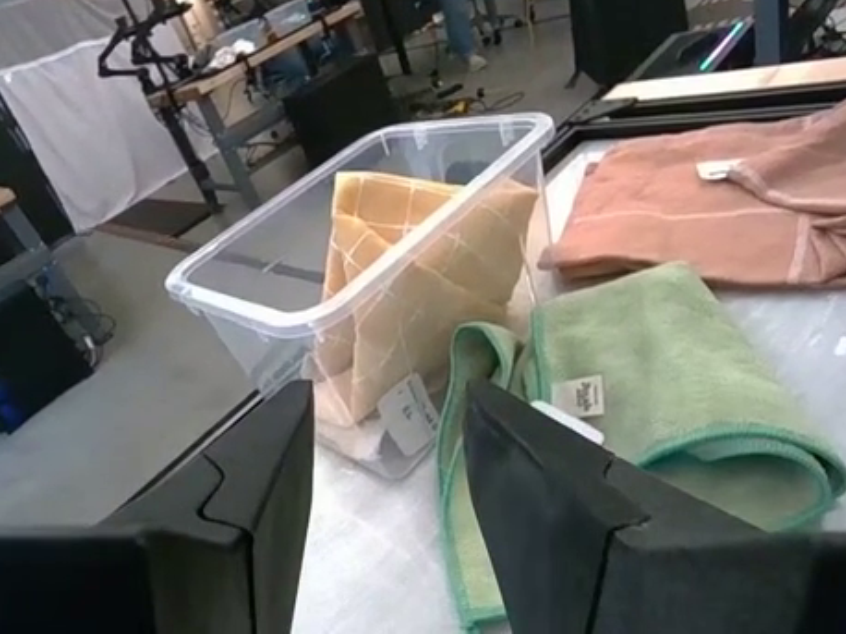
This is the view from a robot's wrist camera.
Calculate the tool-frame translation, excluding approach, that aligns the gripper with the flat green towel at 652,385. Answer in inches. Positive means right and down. (+6, +4)
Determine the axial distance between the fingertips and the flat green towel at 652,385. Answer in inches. 8
